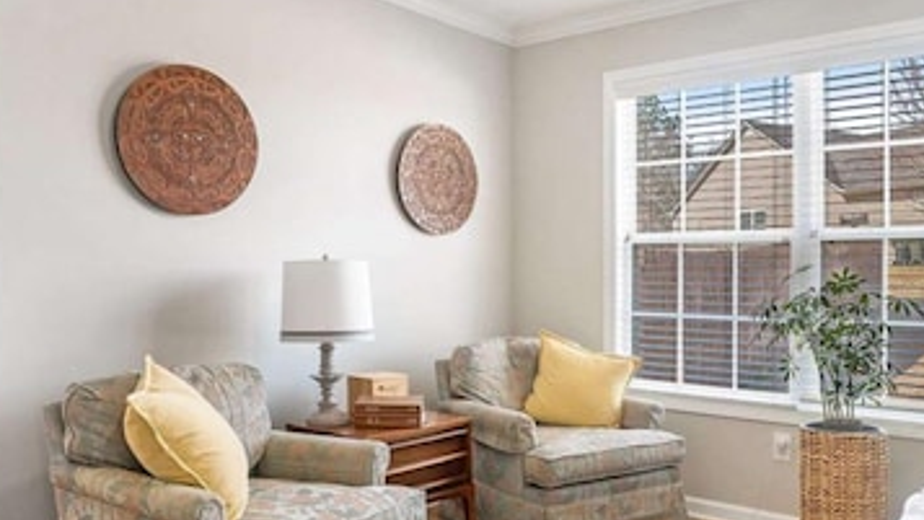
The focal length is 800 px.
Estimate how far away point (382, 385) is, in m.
3.236
